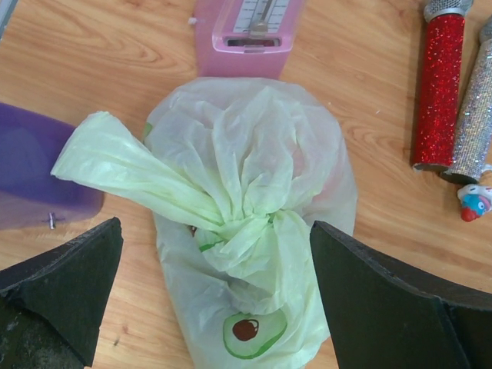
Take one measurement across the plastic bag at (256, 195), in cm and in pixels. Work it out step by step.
Physical size ≈ 20.3 cm
Opposite edges: (162, 266), (340, 133)
Size in the image = √((340 - 162)² + (266 - 133)²) = 222 px
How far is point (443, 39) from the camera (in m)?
0.39
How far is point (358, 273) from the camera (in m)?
0.10
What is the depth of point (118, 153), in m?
0.23
